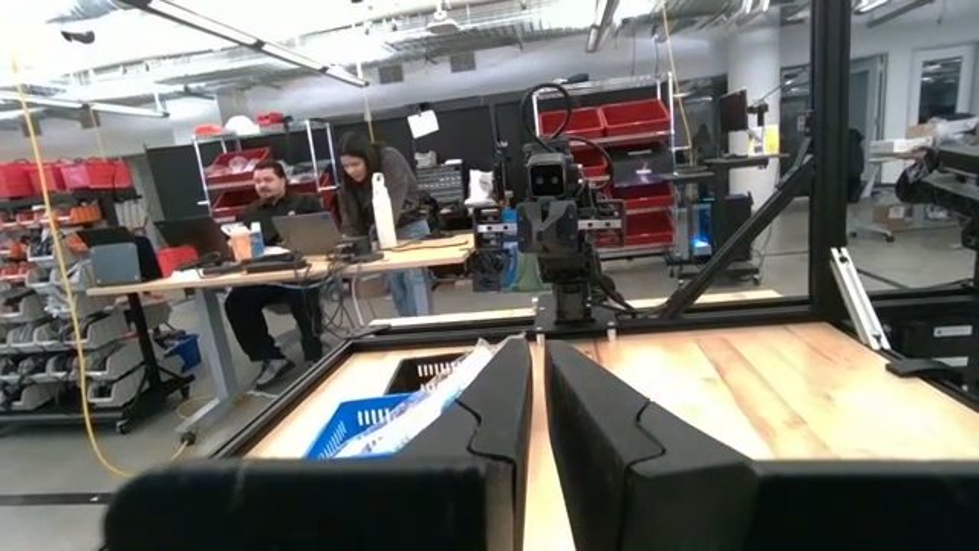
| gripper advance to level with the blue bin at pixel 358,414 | 0.320 metres |
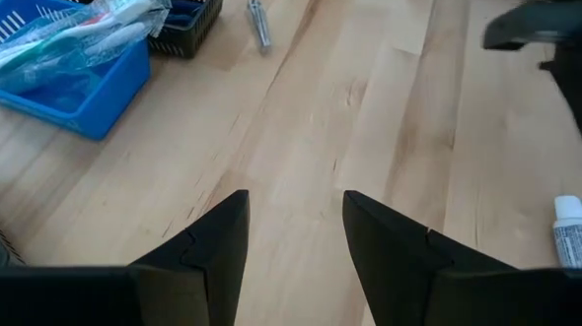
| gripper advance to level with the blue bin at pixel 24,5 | 0.242 metres |
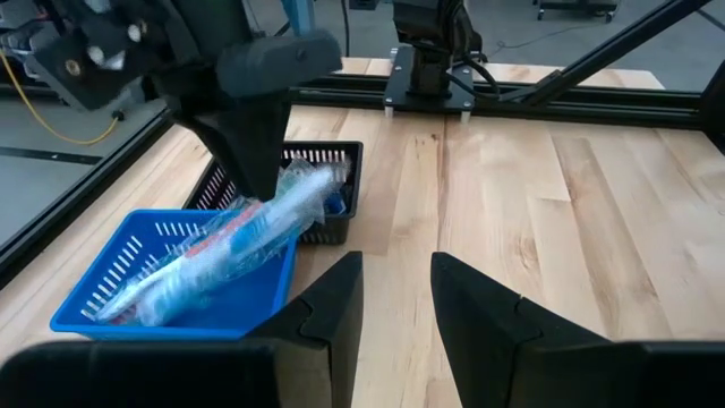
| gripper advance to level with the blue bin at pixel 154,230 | 0.196 metres |
